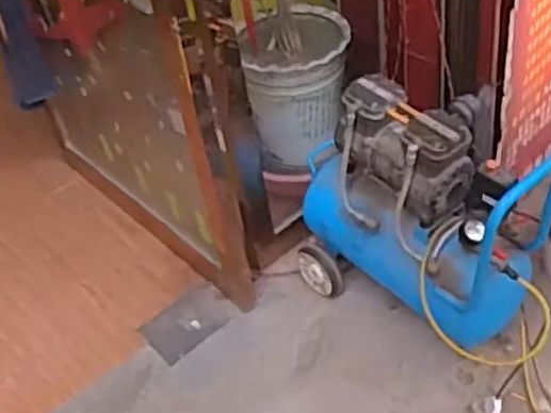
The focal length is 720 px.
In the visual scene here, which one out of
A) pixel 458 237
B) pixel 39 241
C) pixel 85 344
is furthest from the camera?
pixel 39 241

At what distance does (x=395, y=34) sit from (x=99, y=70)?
0.661 metres

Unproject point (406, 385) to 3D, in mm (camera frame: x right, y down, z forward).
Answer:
(269, 366, 1493)

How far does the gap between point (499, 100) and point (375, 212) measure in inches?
14.89

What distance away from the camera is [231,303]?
1.707 metres

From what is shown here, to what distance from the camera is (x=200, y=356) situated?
1613mm

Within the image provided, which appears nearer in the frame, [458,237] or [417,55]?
[458,237]

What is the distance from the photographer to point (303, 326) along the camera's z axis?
5.366 ft

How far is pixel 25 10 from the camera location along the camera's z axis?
1682 millimetres

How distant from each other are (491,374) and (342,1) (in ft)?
2.942

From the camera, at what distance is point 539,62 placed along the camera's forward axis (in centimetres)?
154.5

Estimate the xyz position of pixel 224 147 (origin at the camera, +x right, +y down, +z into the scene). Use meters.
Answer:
(-0.103, -0.120, 1.454)

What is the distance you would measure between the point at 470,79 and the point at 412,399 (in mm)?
678

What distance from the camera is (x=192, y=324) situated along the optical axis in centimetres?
166.0

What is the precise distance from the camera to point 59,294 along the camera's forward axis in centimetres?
184.5

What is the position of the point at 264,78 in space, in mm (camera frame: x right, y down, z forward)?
(-24, -292, 1623)

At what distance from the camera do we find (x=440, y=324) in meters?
1.401

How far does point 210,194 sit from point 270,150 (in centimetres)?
35.9

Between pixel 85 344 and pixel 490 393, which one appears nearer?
pixel 490 393

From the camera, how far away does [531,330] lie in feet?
5.022

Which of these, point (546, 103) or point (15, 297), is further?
point (15, 297)

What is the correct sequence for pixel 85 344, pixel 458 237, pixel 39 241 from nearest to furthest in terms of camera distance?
pixel 458 237
pixel 85 344
pixel 39 241

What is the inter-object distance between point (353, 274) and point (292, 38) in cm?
57.6
